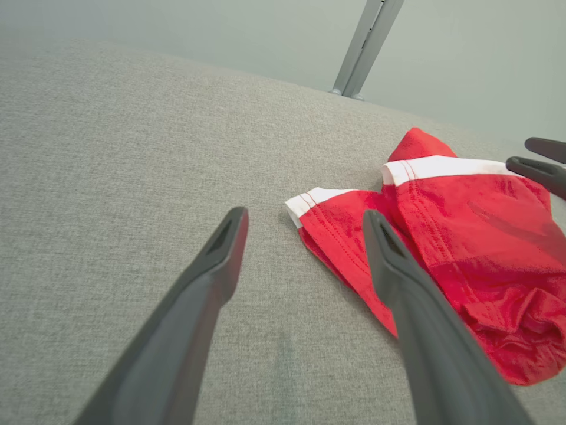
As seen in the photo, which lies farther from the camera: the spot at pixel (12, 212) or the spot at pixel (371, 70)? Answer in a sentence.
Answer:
It's the spot at pixel (371, 70).
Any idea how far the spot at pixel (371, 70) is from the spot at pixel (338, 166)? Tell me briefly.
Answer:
Roughly 0.521 metres in a straight line.
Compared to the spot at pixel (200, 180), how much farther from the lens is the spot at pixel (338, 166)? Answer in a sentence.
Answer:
The spot at pixel (338, 166) is 0.052 metres farther back.
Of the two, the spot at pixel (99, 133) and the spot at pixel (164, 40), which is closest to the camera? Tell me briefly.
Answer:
The spot at pixel (99, 133), by the look of it.
